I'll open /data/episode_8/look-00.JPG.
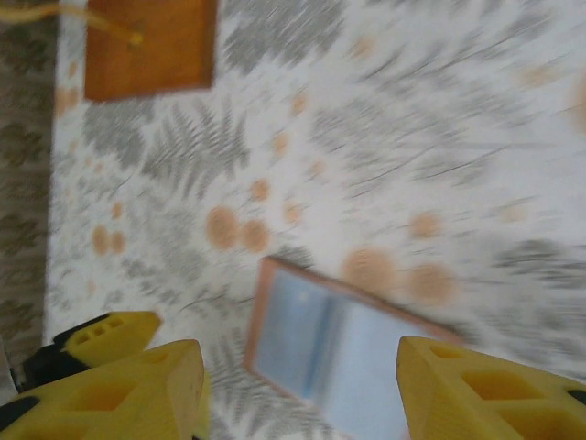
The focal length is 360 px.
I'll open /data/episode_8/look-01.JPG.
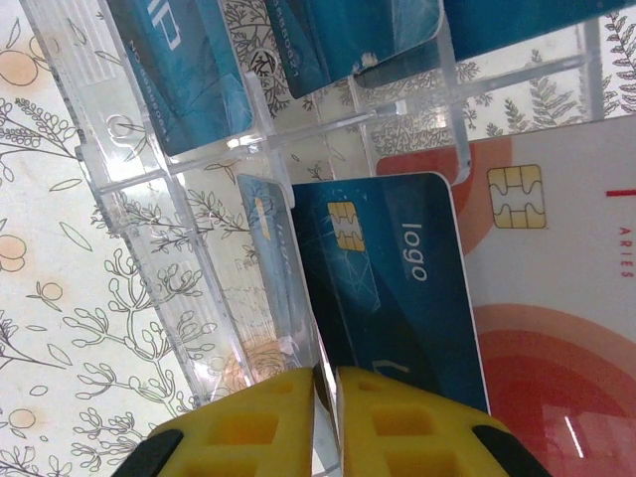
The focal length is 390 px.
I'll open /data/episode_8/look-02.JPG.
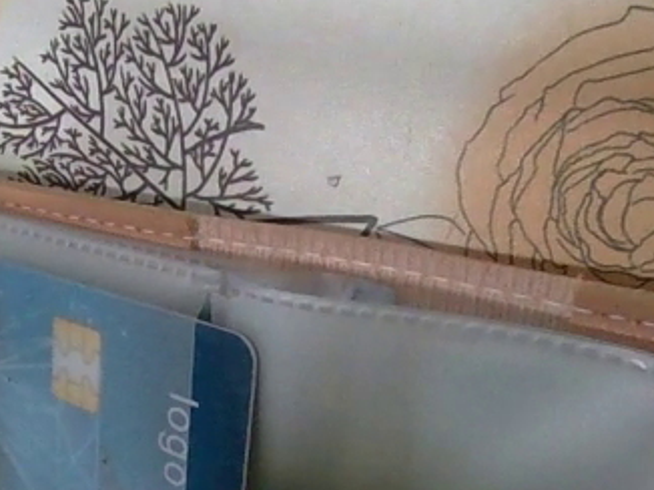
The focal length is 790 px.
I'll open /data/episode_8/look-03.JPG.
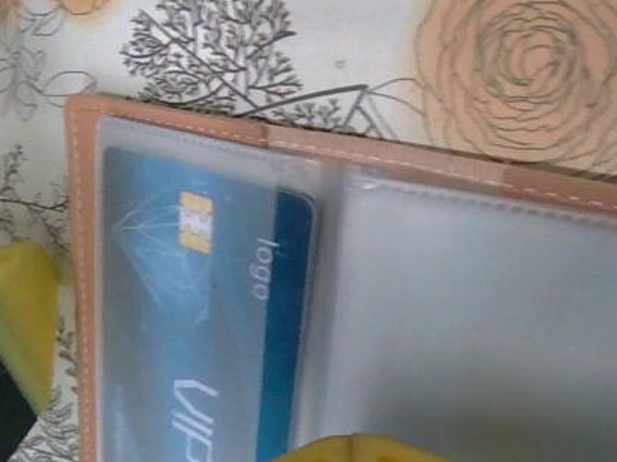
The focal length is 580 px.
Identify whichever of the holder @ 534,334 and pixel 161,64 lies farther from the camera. pixel 161,64
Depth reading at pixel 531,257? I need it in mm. 87
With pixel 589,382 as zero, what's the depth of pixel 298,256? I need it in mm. 25
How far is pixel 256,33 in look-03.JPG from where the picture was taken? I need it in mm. 110
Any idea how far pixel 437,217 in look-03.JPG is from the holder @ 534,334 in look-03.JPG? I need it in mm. 24
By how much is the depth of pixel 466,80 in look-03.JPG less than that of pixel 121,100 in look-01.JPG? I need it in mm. 43
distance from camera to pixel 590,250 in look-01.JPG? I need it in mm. 60
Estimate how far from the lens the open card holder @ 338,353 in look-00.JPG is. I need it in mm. 256
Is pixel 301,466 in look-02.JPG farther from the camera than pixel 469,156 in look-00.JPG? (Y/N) N.
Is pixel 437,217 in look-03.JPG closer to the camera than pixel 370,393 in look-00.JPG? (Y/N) Y.
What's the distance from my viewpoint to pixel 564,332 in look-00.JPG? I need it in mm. 192
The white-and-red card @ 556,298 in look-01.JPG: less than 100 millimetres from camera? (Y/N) Y.
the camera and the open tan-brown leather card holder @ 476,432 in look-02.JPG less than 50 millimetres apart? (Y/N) N.
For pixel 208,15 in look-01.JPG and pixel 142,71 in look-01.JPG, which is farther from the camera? pixel 142,71 in look-01.JPG
